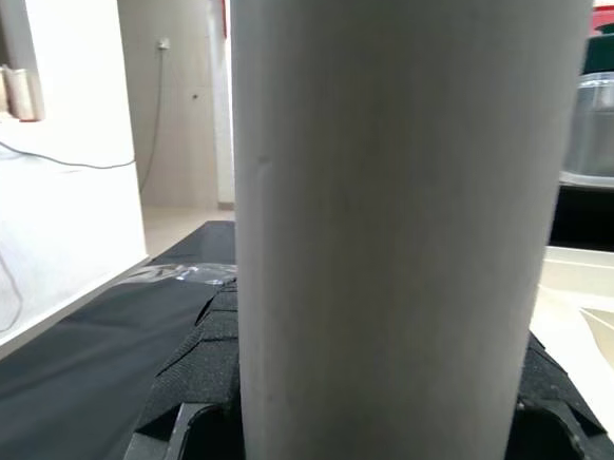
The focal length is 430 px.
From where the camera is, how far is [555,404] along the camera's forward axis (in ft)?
0.203

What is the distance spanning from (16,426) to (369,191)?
12.75 inches

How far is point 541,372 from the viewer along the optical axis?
68 mm

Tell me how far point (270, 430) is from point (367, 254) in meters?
0.027

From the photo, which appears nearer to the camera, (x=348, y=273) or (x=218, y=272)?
(x=348, y=273)

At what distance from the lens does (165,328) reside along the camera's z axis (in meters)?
0.386

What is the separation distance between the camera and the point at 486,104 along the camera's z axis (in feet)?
0.149

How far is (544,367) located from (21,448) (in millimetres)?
301

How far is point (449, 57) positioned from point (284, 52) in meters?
0.017

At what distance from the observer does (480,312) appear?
0.053m

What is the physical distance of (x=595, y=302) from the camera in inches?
13.97

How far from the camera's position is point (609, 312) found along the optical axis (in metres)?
0.339

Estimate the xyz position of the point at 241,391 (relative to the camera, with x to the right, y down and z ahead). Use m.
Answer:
(-0.009, 0.023, 0.061)

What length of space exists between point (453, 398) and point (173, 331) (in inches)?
14.18

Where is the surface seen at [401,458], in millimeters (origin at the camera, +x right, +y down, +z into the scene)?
(12, 29, 55)

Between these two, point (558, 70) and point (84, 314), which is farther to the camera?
point (84, 314)

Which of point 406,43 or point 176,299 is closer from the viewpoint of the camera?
point 406,43

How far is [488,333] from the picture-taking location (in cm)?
5.4

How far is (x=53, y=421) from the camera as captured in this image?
276mm

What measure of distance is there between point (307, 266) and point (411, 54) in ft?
0.085

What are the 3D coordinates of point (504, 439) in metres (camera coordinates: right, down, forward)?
(0.028, 0.030, 0.060)
